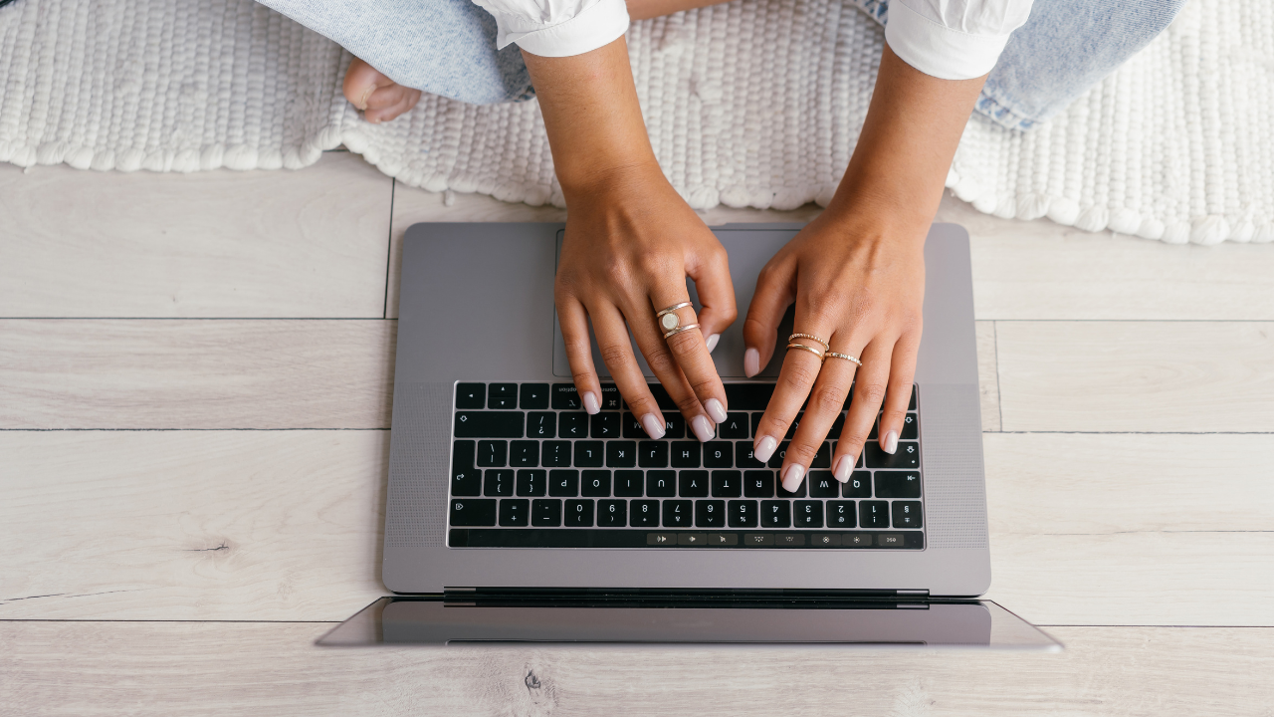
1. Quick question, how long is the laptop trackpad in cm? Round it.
Best guess, 18 cm.
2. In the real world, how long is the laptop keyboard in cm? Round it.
About 28 cm.
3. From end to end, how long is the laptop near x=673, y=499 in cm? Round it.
35 cm end to end.
